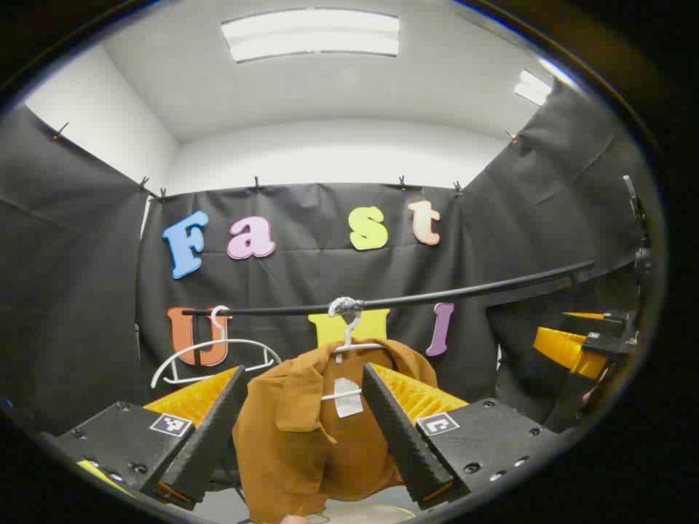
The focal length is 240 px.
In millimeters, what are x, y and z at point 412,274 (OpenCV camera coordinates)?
(271, 60, 969)

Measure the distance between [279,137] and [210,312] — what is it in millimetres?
2124

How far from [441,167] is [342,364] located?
1758 millimetres

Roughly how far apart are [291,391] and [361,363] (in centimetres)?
13.1

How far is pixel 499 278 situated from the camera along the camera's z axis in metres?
0.917

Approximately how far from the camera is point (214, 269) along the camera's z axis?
0.887m

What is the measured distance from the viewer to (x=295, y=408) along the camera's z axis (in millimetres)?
251

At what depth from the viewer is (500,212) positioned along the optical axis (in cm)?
90.6

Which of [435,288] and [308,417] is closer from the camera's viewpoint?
[308,417]

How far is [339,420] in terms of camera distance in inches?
11.19

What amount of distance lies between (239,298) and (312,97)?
2.202 metres

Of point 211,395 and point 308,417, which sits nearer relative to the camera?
point 211,395

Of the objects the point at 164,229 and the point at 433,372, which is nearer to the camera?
the point at 433,372

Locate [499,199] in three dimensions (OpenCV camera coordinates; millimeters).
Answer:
(721, -327, 890)

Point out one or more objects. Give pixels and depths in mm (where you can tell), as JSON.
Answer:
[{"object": "white hanger", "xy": [347, 345]}, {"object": "black rail", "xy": [425, 298], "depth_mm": 322}]

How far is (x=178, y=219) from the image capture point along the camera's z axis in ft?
3.122

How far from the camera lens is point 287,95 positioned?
1.665 metres

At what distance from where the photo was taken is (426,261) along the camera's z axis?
1002 mm
